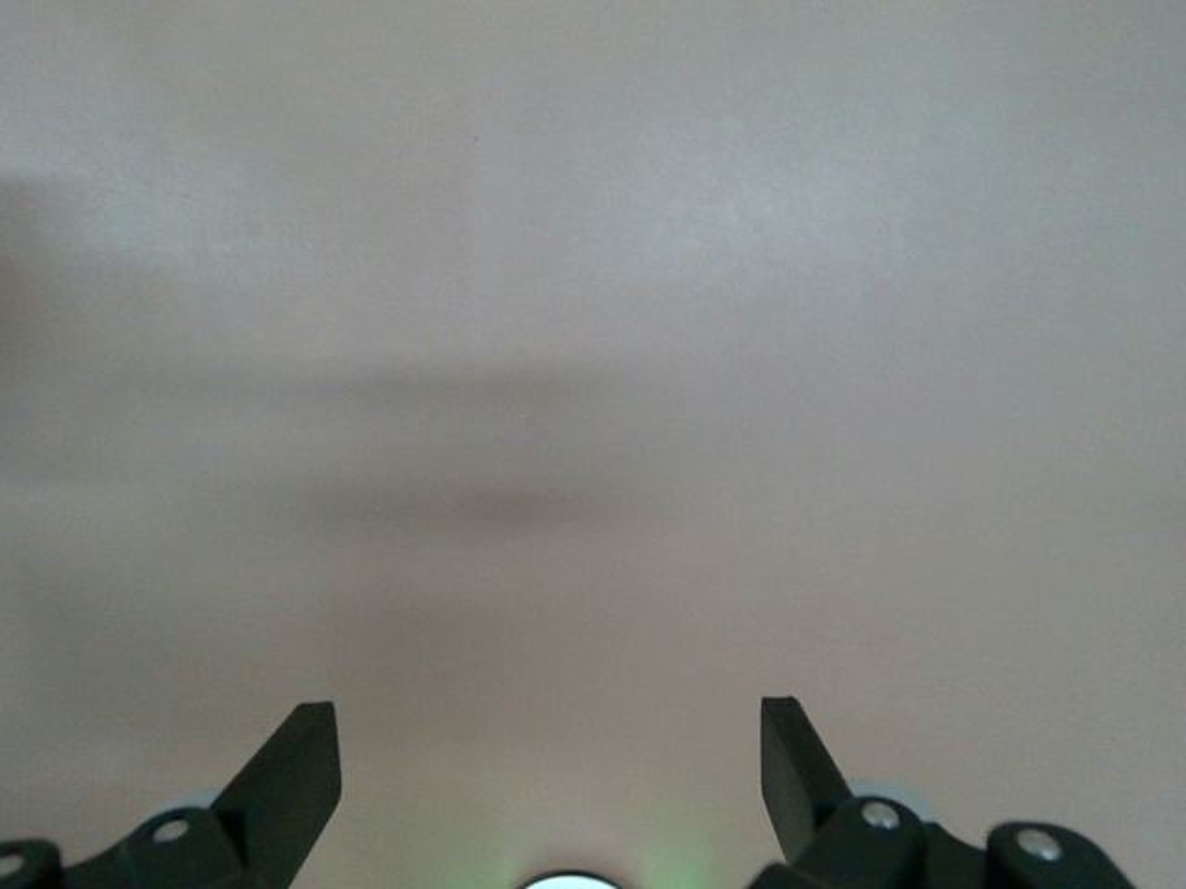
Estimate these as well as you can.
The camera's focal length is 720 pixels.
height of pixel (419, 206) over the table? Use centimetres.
0.0 cm
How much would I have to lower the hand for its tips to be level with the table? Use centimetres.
43.2 cm
